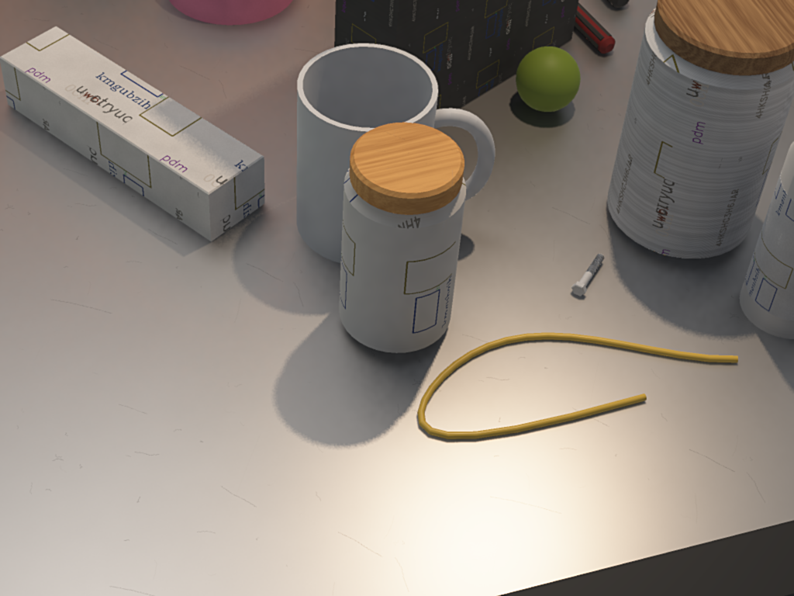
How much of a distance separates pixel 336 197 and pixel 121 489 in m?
0.204

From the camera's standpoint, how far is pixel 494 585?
68.6 cm

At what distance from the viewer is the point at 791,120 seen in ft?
3.114

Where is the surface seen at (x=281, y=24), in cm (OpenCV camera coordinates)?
(-8.1, -19.3, 99.2)

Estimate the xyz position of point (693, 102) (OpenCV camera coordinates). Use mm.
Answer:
(161, -106, 763)

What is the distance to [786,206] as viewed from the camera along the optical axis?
75.5cm

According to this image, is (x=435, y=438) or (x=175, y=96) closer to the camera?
(x=435, y=438)

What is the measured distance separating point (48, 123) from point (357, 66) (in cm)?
21.2

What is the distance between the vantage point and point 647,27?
78.3cm

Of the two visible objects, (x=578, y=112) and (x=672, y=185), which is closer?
(x=672, y=185)

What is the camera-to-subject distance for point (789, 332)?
0.806 meters

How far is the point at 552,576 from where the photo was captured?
2.268ft

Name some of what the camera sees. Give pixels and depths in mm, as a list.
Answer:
- bolt (587, 276): 827 mm
- jar (401, 236): 713 mm

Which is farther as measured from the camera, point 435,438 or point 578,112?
point 578,112

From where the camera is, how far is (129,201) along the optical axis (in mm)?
858

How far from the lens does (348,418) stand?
2.467 ft

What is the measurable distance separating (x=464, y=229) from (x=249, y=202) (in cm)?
13.2

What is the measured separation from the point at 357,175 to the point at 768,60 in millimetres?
229
